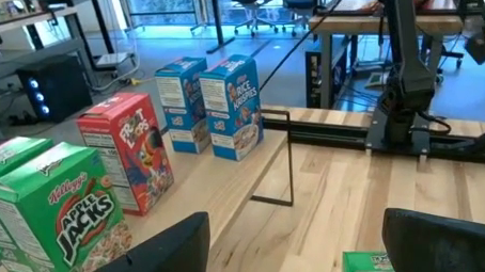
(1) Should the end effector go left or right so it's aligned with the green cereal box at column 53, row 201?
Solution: Left.
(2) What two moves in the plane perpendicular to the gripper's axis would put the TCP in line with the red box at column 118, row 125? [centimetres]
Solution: Left 15.5 cm, down 2.3 cm.
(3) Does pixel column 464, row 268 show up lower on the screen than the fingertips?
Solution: Yes.
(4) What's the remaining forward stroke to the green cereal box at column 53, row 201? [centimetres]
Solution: Roughly 13.5 cm.
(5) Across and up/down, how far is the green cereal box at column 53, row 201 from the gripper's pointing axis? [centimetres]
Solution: Left 16.7 cm, down 5.6 cm.
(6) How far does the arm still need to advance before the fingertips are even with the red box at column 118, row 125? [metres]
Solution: Roughly 0.238 m.
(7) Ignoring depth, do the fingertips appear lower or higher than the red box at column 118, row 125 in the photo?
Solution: Lower.
